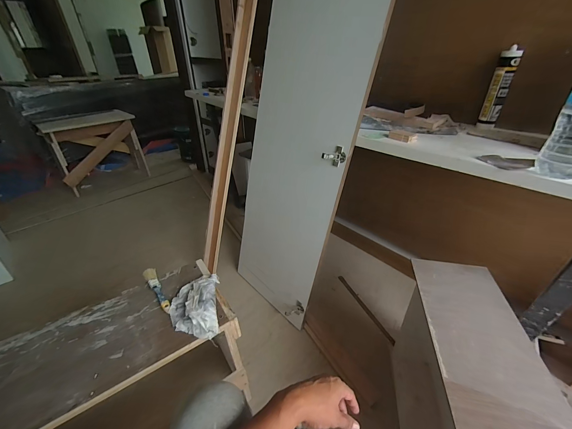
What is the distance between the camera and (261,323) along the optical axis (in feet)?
3.604

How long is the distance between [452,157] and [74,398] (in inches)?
37.09

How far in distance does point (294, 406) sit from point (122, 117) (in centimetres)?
248.7

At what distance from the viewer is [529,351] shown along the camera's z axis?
52.8 cm

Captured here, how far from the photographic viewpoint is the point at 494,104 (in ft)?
2.615

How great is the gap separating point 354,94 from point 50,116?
2.414 m

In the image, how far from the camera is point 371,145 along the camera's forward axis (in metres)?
0.756

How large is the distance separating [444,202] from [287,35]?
34.47 inches

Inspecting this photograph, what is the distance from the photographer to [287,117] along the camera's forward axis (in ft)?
3.666

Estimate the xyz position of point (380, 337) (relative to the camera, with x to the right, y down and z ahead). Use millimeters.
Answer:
(362, 469, 981)

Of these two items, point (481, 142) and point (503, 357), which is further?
point (481, 142)

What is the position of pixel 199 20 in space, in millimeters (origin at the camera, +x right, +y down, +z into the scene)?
(-623, -1396, 1847)

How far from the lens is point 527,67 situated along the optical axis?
78.2 cm

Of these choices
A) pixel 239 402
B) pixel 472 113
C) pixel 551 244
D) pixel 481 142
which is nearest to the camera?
pixel 239 402

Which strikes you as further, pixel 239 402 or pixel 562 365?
pixel 562 365

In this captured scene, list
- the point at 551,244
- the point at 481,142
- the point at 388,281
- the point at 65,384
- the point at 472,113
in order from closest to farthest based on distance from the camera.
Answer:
1. the point at 65,384
2. the point at 481,142
3. the point at 551,244
4. the point at 472,113
5. the point at 388,281

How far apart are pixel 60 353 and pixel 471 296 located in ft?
3.133

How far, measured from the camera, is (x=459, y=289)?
2.186 feet

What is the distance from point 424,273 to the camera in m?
0.713

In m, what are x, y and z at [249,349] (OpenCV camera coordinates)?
(-0.142, 0.523, 0.992)

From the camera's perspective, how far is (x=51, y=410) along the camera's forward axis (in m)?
0.457

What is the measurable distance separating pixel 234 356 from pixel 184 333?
17.7 centimetres
